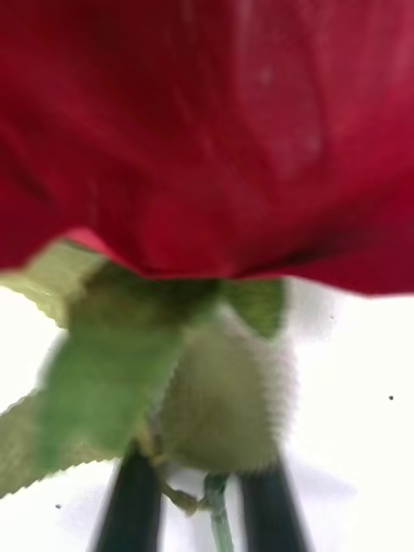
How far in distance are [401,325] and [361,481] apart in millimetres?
55

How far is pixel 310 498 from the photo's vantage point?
0.107 meters

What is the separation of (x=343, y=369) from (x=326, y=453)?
30mm

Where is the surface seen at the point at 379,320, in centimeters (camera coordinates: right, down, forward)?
(4.5, 1.1, 8.7)

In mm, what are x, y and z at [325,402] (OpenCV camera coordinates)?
(34, 36, 95)

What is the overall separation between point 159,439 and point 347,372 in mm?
54

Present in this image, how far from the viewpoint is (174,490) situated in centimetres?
10.0

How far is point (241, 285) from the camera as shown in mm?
86

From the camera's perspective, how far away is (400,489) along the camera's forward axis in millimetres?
107

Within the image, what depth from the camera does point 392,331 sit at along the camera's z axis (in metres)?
0.088

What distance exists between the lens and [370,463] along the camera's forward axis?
10.3 centimetres

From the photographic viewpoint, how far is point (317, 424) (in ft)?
0.320

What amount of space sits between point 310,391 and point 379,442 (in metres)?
0.030

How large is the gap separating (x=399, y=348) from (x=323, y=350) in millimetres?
20

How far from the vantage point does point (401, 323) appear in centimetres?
8.7

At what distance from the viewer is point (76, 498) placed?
0.102 m

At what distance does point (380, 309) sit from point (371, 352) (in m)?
0.013

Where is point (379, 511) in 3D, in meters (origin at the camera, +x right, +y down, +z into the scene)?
(0.057, 0.078, 0.110)
